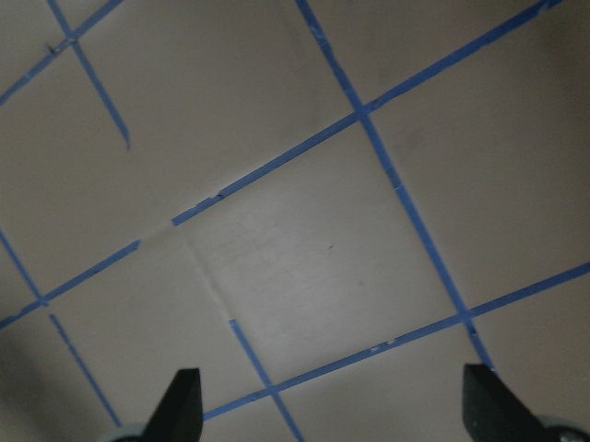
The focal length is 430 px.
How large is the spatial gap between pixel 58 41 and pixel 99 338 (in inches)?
14.70

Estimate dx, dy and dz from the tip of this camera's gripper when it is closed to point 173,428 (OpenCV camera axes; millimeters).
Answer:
(-45, -2, -46)

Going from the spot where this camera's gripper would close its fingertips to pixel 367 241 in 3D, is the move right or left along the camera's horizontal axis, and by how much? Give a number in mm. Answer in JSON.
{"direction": "right", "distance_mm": 64}

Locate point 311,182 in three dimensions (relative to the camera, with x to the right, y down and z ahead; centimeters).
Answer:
(1.5, -4.1, 45.8)

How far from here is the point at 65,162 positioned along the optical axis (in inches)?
20.55

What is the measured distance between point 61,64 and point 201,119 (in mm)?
182

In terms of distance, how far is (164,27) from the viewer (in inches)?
17.87

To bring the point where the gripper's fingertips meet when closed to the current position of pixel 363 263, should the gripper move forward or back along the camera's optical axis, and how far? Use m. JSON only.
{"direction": "forward", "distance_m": 0.307}

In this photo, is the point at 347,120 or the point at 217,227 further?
the point at 217,227

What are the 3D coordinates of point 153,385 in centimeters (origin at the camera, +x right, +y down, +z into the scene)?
(-19.2, 22.0, 57.3)

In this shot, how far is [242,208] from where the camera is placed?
483 millimetres

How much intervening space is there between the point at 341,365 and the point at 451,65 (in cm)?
34.3

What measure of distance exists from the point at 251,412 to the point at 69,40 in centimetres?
49.5

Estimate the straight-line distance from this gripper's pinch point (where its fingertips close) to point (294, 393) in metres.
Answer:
0.398

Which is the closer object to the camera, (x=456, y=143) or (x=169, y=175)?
(x=456, y=143)

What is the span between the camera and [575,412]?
17.89 inches

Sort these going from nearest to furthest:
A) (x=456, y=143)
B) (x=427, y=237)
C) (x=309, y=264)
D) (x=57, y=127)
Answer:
(x=456, y=143), (x=427, y=237), (x=309, y=264), (x=57, y=127)

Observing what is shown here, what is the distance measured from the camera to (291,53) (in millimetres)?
431

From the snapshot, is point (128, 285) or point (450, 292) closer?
point (450, 292)

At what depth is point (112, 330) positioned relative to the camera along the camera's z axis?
567mm

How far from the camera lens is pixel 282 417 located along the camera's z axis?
1.769 feet

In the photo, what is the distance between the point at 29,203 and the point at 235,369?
33.9 cm

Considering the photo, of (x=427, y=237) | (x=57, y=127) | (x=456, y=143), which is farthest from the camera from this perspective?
(x=57, y=127)

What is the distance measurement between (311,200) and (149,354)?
30.4 cm

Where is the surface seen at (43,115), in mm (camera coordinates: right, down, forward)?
(-304, -127, 514)

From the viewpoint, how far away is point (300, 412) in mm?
531

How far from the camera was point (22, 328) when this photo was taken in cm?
60.4
